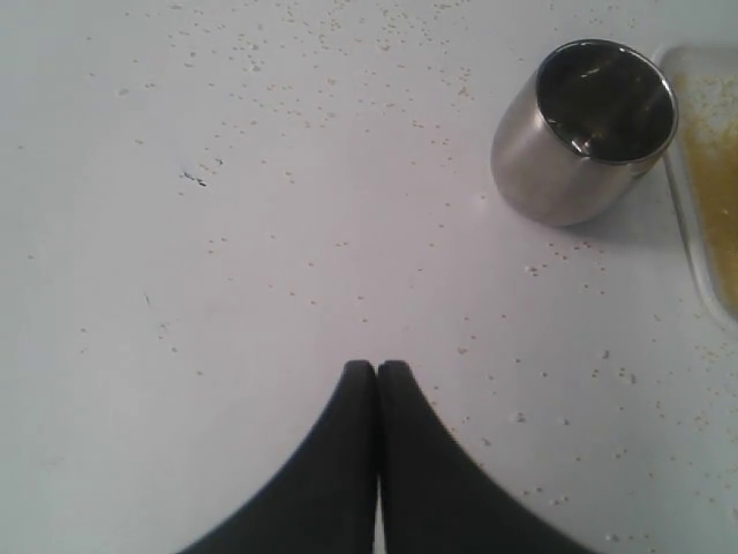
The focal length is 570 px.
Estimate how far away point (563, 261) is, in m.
0.304
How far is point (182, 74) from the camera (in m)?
0.325
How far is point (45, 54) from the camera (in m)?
0.321
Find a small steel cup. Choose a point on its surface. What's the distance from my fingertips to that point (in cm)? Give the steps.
Where the fingertips would meet: pixel (375, 402), depth: about 12.0 cm
Small steel cup: pixel (590, 124), depth: about 29.7 cm
Forward = object depth - fingertip depth = 29.7 - 12.0 = 17.7 cm
Right of the fingertips: about 11.4 cm
Down from the fingertips: about -9.8 cm
Straight-line distance = sqrt(forward^2 + right^2 + down^2) = sqrt(17.7^2 + 11.4^2 + (-9.8)^2) = 23.2 cm
